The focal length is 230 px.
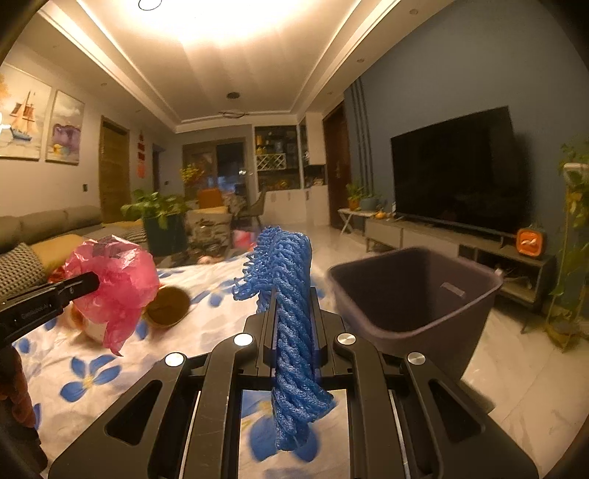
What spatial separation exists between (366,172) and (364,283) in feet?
9.937

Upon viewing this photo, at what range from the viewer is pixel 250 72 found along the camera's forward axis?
8.933 feet

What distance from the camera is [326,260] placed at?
2.407 m

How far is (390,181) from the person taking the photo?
2.544 metres

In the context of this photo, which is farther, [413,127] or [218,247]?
[413,127]

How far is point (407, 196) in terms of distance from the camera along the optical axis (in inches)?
80.29

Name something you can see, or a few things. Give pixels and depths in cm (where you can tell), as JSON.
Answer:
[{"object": "blue foam net", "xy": [287, 295]}, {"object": "dark bin", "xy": [416, 295], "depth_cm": 42.1}, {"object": "flowered table", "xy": [88, 369]}]

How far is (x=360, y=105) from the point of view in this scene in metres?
2.821

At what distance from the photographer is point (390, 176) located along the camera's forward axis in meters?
2.519

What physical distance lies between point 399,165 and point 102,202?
3.706 meters

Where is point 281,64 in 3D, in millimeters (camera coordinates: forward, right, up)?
(2605, -182, 2612)

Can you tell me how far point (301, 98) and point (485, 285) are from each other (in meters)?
4.714

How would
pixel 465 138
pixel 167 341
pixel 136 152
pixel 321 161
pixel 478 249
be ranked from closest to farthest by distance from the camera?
pixel 167 341
pixel 478 249
pixel 465 138
pixel 136 152
pixel 321 161

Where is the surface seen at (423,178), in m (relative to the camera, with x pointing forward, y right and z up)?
(1.759, 1.168, 0.574)

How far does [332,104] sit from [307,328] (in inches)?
182.02

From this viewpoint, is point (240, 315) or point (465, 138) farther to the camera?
point (465, 138)

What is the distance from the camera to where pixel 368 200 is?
267.5cm

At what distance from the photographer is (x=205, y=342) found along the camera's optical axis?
24.4 centimetres
